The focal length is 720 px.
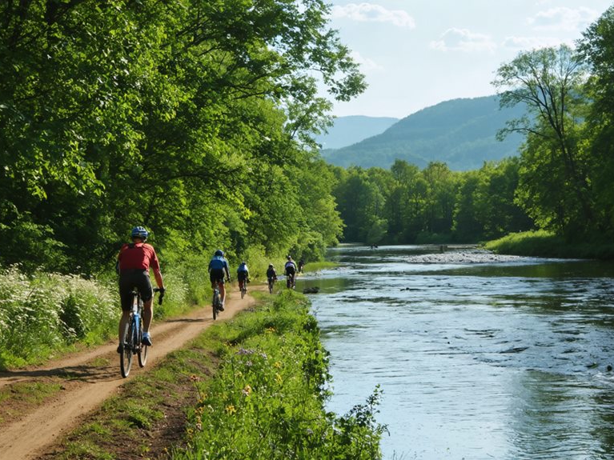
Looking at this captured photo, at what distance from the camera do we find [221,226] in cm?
2688

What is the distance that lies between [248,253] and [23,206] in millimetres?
29213

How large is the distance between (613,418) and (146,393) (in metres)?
8.07

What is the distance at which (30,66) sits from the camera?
15.0 metres

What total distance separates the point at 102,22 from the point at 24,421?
9927 mm

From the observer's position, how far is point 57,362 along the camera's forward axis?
1290cm

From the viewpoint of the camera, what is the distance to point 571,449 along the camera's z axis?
11.2 meters

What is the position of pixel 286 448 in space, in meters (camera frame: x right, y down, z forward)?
(-0.23, 2.45, 8.11)

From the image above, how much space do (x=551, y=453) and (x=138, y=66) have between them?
11365 mm

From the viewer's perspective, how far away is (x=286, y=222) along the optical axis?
4526 centimetres

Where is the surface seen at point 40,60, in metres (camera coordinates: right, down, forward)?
(-5.65, -3.59, 15.19)

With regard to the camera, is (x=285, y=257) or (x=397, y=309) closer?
(x=397, y=309)

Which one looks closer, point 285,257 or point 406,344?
point 406,344

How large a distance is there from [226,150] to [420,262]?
50345 mm

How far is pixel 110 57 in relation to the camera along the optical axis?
50.1 ft

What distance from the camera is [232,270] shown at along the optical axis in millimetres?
41559

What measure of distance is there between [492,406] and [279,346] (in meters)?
4.45

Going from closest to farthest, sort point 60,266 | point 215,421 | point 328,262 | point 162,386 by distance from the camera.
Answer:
point 215,421 → point 162,386 → point 60,266 → point 328,262

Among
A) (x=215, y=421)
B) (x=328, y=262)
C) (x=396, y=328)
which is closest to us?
(x=215, y=421)

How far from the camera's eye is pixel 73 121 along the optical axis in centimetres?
1504

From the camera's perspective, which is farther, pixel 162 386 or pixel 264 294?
pixel 264 294

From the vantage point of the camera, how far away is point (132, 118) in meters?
19.1

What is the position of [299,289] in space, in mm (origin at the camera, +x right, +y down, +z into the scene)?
(-432, 3508, 42878)
